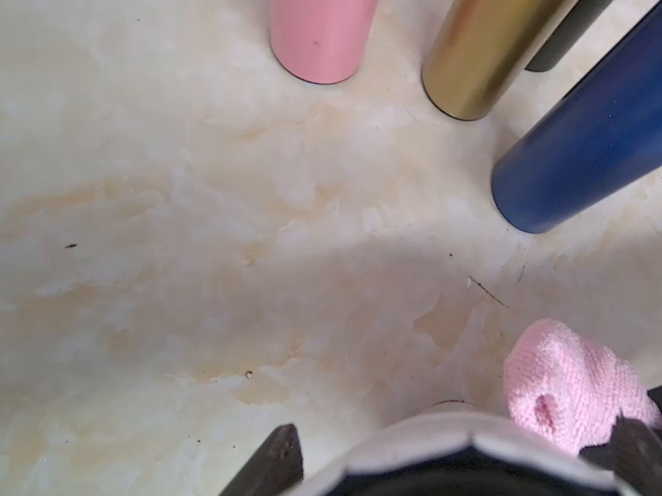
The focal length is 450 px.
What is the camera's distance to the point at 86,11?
31.5 cm

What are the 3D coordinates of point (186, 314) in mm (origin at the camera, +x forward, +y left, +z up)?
(281, 74, -32)

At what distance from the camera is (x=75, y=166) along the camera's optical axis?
0.292 meters

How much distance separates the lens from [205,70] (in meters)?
0.316

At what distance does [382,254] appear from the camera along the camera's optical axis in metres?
0.301

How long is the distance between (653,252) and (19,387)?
0.416m

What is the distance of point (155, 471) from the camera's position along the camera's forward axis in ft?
0.861

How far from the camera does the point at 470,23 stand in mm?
256

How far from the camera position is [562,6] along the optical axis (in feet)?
0.707

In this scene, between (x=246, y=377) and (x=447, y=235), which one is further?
(x=447, y=235)

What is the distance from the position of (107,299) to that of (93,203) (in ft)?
0.167

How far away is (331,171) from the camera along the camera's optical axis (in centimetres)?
31.0

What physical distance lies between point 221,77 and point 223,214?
8.8 cm

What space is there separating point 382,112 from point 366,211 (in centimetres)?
7.4

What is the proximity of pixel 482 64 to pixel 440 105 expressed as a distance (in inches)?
2.21

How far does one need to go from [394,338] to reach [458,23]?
0.192m

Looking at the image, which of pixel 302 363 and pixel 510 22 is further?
pixel 302 363

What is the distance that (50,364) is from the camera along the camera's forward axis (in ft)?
0.882

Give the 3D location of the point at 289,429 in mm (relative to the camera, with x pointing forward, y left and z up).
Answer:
(98, 7, -33)

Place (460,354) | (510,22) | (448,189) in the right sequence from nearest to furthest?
(510,22) → (460,354) → (448,189)

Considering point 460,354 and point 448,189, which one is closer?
point 460,354

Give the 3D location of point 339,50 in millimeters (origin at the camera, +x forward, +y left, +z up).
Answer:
(290, -7, 120)

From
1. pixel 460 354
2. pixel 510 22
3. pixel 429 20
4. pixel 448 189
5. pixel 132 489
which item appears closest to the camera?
pixel 510 22
